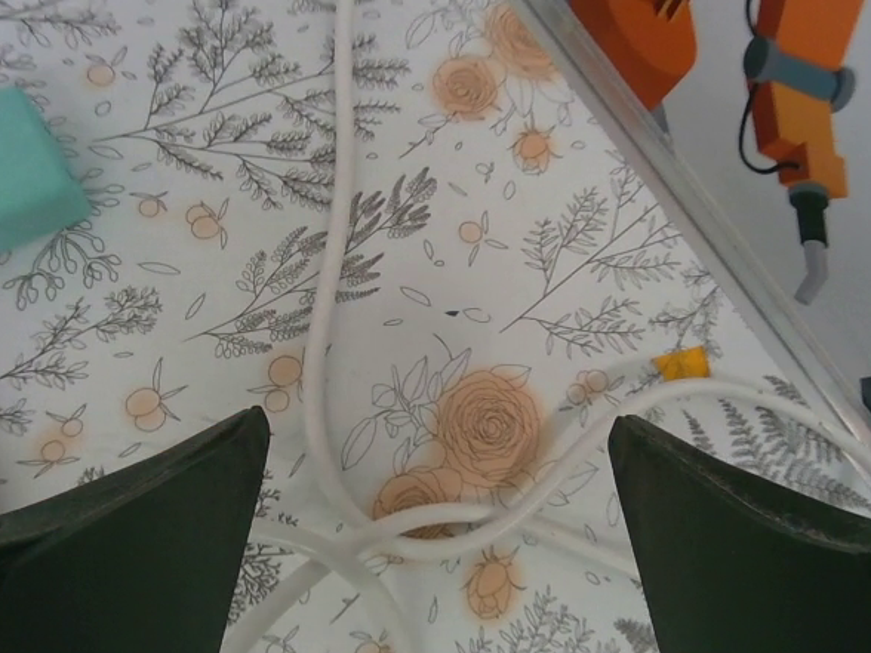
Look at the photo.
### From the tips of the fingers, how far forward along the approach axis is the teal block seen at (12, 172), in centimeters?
7.2 cm

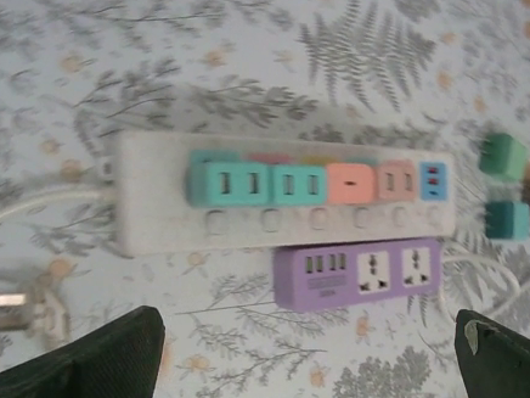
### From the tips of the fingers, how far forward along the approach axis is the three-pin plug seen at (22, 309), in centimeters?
7.6 cm

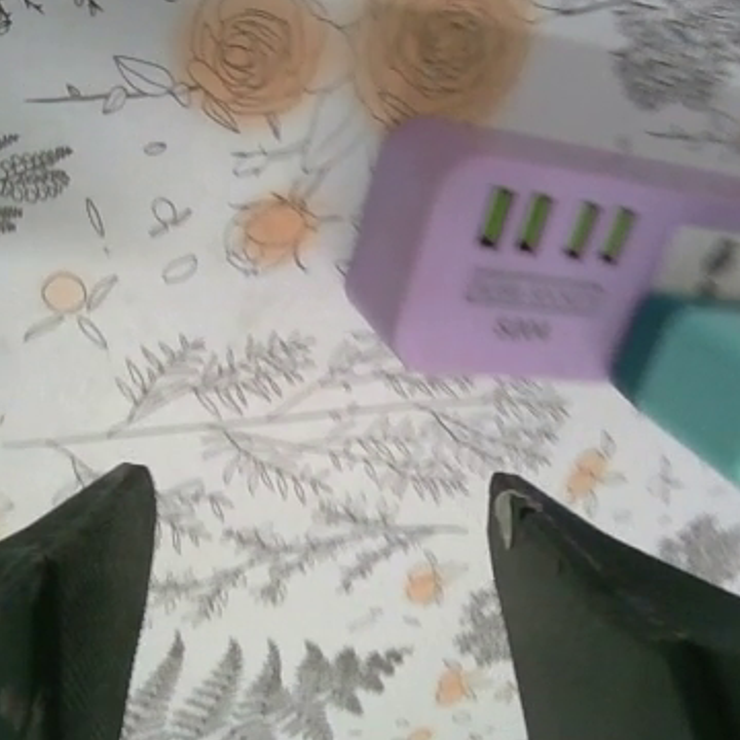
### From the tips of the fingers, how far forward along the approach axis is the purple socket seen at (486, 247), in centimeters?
4.7 cm

